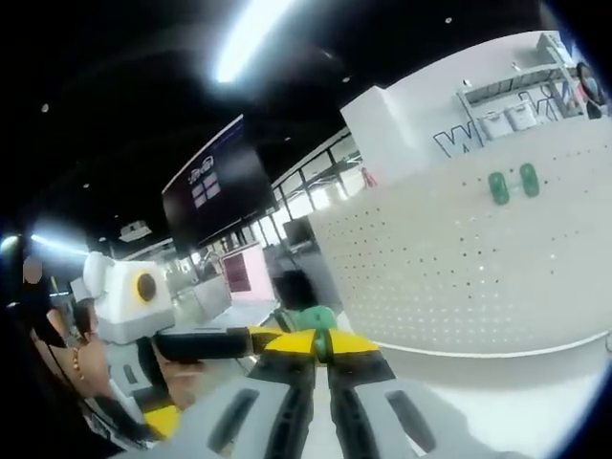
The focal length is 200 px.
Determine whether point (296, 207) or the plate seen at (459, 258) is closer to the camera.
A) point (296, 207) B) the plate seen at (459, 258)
B)
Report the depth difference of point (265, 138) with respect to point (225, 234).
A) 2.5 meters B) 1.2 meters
A)
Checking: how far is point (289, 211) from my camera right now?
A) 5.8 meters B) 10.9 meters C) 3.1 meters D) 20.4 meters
A)
